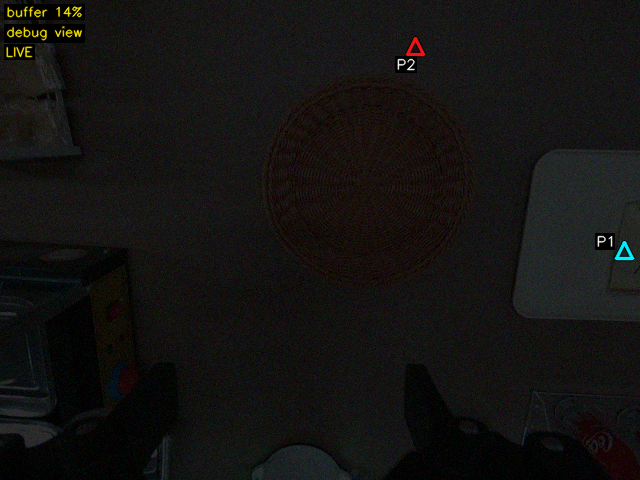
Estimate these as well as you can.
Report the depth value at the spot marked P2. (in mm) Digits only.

534

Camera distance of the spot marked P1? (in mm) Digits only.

594

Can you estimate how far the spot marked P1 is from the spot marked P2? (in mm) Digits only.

444

